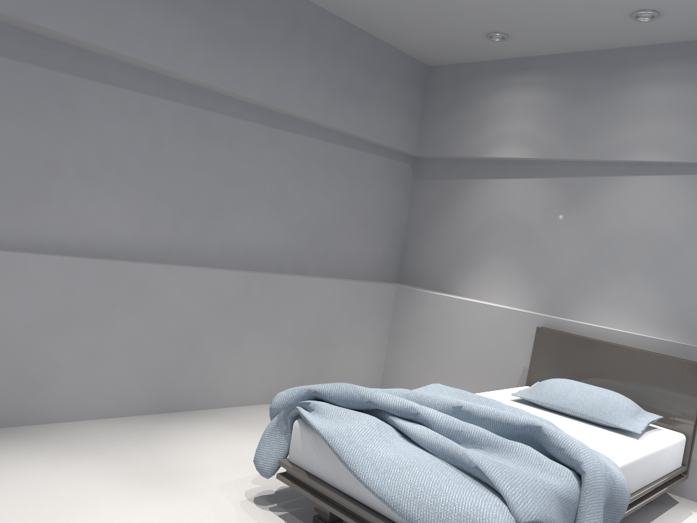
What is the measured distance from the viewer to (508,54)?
14.7 feet

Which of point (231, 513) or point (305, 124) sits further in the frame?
point (305, 124)

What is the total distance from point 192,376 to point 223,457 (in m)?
0.78

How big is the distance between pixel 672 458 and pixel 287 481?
2106mm

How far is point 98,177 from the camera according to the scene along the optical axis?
3327 mm

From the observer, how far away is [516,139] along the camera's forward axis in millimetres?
4476

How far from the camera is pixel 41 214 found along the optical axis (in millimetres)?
3144

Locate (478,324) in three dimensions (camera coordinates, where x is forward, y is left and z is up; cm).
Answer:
(446, -96, -47)

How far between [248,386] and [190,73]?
202cm

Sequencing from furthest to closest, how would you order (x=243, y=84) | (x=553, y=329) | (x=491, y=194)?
1. (x=491, y=194)
2. (x=553, y=329)
3. (x=243, y=84)

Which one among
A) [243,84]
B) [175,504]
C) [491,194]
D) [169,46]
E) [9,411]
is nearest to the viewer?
[175,504]

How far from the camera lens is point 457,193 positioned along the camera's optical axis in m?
4.91

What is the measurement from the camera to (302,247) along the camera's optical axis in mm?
4447

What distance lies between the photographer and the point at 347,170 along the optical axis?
466 cm

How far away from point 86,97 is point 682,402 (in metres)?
3.72

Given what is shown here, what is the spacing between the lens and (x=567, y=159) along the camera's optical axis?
421cm

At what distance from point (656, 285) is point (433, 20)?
225 cm

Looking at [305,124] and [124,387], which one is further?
[305,124]

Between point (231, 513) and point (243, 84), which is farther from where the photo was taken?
point (243, 84)

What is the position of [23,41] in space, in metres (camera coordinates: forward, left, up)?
(2.98, 1.60, 1.08)

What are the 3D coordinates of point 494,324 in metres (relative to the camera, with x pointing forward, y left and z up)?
(4.38, -1.06, -0.46)

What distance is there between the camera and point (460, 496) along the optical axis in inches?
77.9

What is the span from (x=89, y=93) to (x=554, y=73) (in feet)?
10.1
